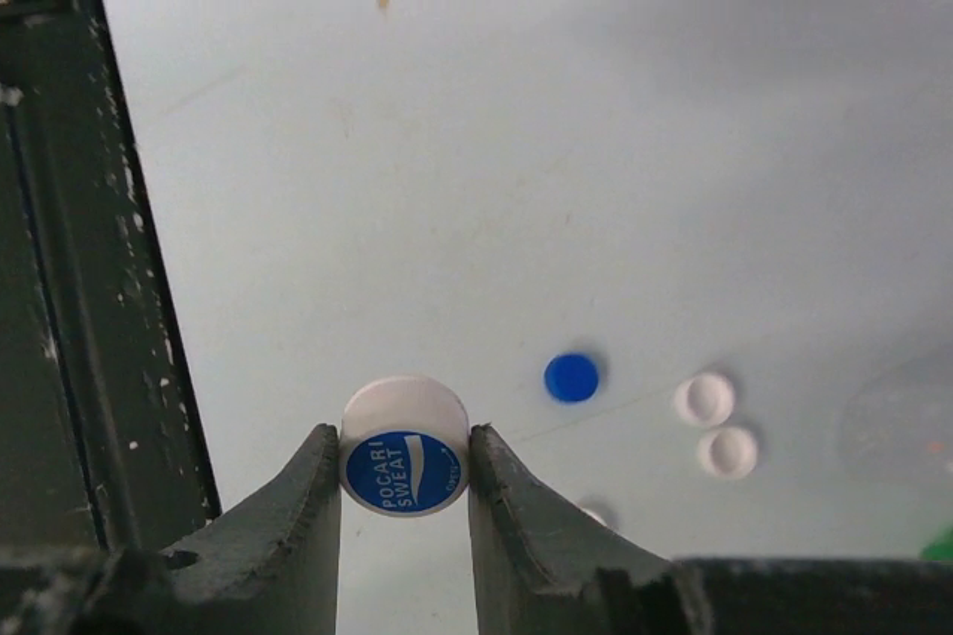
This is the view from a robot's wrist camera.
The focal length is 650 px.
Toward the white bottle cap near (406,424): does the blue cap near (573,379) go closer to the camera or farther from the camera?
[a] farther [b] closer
[b] closer
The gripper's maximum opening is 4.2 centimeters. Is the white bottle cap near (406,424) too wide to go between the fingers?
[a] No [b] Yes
[a] No
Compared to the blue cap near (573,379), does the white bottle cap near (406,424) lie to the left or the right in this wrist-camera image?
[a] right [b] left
[b] left
